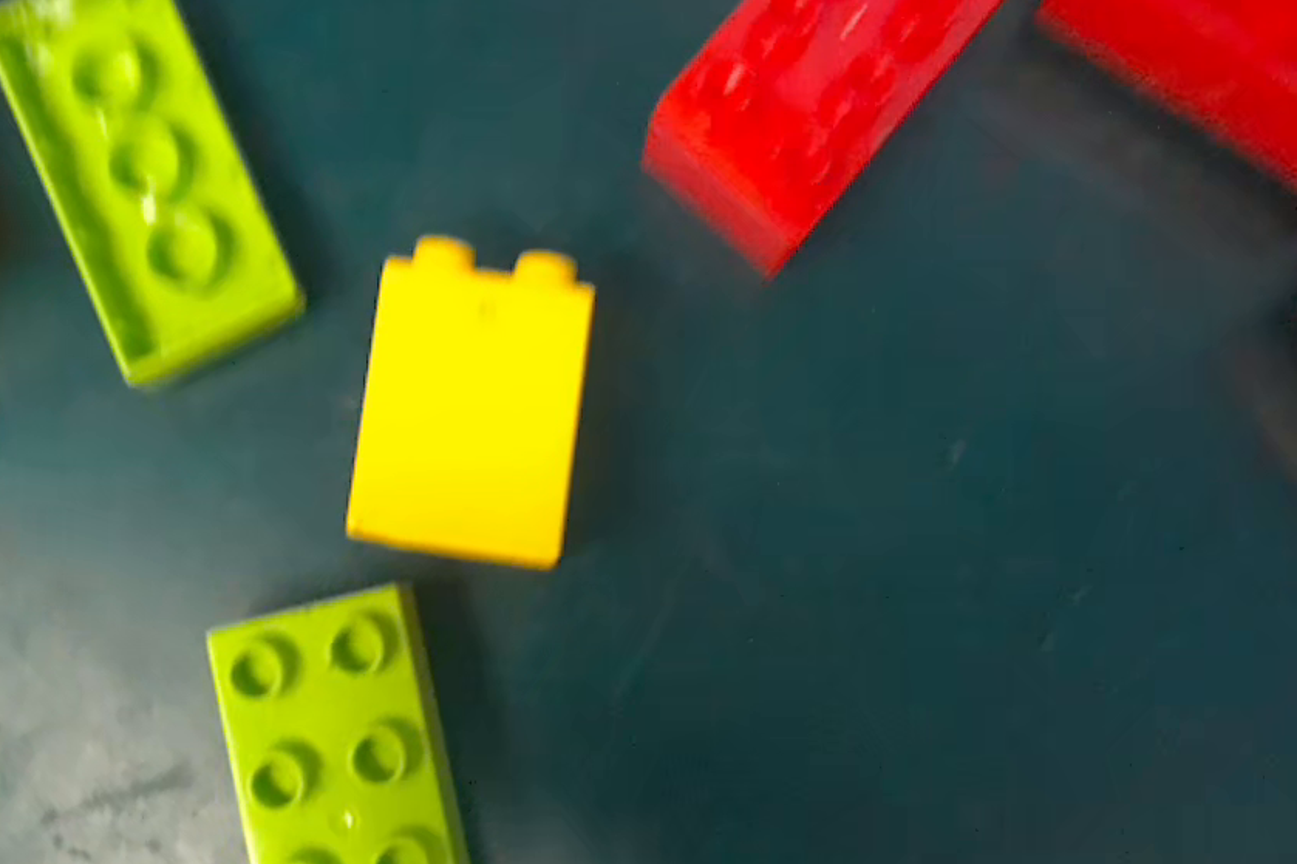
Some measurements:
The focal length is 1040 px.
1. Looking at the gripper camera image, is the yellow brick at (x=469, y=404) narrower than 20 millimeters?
no
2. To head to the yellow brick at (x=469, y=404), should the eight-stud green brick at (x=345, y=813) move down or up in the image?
up
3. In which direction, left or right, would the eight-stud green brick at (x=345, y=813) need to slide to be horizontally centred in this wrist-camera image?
right
